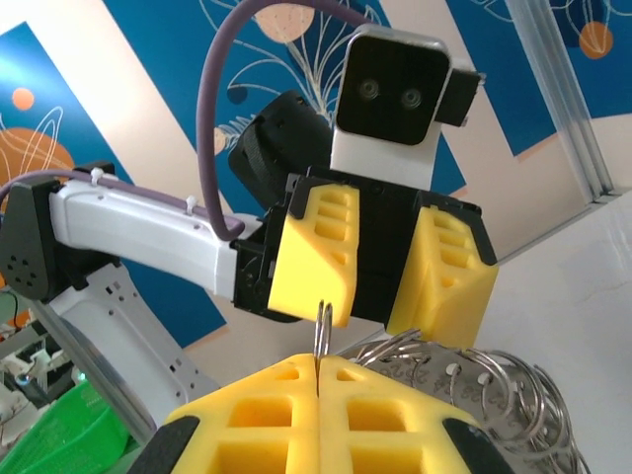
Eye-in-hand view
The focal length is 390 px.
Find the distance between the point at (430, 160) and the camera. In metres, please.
Estimated at 0.181 m.
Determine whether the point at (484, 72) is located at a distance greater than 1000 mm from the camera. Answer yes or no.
No
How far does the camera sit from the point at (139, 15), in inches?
24.7 in.
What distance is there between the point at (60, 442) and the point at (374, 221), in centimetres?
roughly 108.4 cm
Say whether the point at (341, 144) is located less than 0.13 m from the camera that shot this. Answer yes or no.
No
